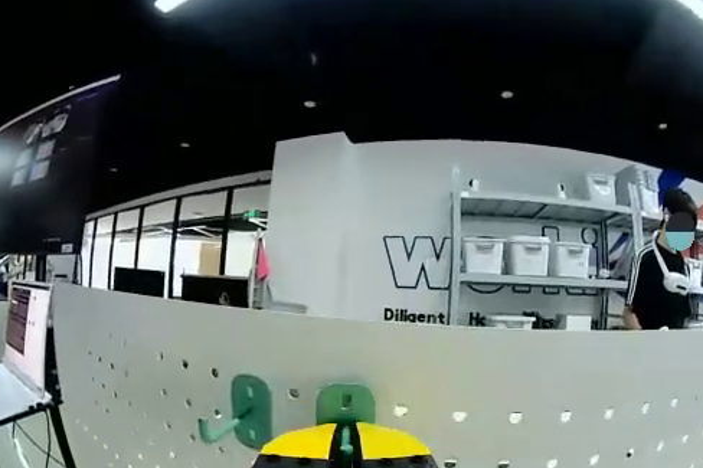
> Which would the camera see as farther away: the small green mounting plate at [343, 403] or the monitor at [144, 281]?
The monitor
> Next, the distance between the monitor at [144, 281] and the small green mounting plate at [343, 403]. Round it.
316 centimeters
